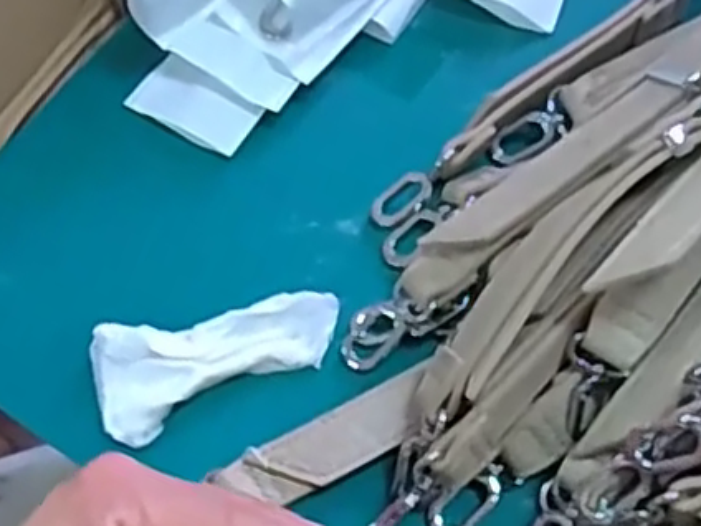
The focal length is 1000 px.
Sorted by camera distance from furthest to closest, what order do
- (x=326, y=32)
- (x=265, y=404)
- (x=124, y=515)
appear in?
1. (x=326, y=32)
2. (x=265, y=404)
3. (x=124, y=515)

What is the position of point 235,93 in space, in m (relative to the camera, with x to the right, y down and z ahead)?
(-0.053, -0.078, 0.456)

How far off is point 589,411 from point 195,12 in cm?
24.6

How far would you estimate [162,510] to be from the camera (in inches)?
10.31

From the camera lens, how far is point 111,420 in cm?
38.3

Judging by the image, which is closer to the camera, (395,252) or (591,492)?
(591,492)

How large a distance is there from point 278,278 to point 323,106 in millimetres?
88

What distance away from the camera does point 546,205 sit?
372 millimetres

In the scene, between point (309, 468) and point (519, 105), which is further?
point (519, 105)

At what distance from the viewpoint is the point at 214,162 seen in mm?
444

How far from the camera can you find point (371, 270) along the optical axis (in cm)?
41.9

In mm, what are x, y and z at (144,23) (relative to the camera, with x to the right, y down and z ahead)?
(-92, -107, 446)

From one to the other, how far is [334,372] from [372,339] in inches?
0.81

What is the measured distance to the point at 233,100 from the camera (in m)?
0.454

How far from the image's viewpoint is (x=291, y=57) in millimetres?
452

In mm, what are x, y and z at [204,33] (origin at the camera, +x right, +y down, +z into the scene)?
(-67, -105, 455)

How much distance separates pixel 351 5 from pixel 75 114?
0.445ft

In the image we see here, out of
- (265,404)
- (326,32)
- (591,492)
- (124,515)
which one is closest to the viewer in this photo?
(124,515)

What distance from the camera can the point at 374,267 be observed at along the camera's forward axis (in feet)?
1.377

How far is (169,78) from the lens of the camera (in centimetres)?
46.1

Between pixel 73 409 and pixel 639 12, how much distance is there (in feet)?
0.982

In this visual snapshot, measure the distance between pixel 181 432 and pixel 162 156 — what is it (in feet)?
0.420

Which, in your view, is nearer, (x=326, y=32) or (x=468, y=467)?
(x=468, y=467)
